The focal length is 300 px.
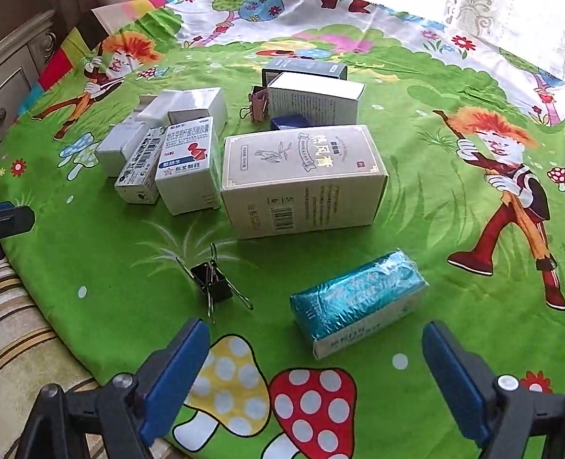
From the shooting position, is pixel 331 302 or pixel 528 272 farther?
pixel 528 272

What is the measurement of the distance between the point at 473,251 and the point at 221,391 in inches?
7.57

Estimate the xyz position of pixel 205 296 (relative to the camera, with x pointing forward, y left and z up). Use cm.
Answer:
(17.6, 4.8, -4.1)

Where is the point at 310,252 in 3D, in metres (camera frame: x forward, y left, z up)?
(0.192, -0.018, -0.015)

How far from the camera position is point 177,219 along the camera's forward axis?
0.217m

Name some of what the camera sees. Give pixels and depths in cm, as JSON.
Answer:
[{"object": "teal foil-wrapped packet", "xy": [354, 302], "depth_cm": 14.2}, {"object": "green cartoon-print cloth", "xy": [432, 227], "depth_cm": 19.5}]

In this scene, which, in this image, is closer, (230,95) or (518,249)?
(518,249)

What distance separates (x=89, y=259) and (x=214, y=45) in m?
0.425

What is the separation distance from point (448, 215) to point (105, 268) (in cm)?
26.7

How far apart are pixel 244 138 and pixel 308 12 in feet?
1.458

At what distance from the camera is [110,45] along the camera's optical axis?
0.393 metres

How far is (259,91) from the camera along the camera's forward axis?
0.265 meters

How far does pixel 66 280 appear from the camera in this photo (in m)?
0.192

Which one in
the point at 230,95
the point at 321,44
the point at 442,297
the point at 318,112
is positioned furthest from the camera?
the point at 321,44

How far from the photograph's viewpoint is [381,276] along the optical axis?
14.8 centimetres

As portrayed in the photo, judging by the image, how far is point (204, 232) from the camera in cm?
20.7

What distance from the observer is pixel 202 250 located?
19.9cm

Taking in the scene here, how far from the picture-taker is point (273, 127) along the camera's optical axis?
0.240 m
